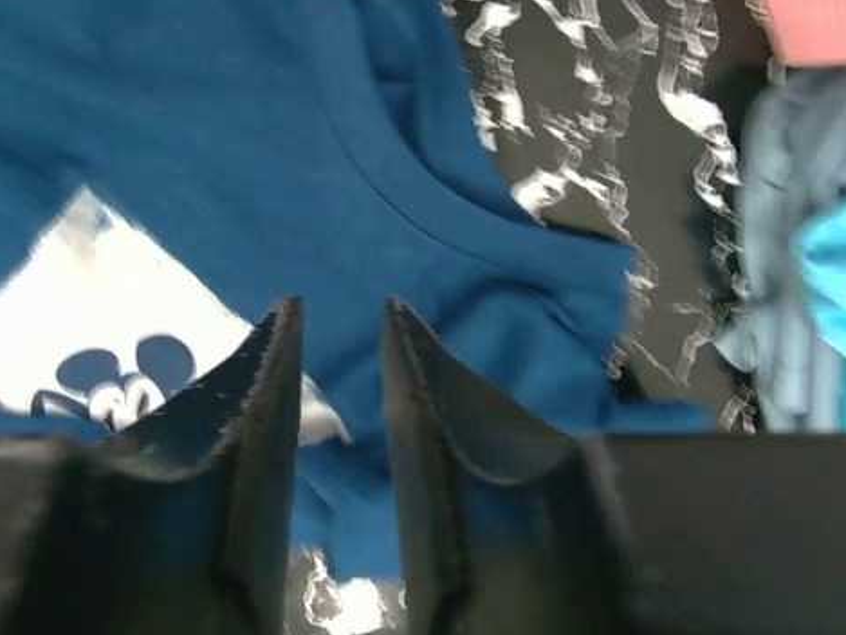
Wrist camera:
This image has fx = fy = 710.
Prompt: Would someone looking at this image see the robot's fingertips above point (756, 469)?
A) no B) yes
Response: B) yes

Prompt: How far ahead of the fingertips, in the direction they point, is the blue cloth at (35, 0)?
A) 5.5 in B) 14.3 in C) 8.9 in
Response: A) 5.5 in

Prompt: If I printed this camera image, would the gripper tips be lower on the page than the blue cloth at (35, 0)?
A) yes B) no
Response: A) yes

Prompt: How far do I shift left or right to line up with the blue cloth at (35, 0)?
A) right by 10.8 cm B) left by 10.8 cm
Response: B) left by 10.8 cm

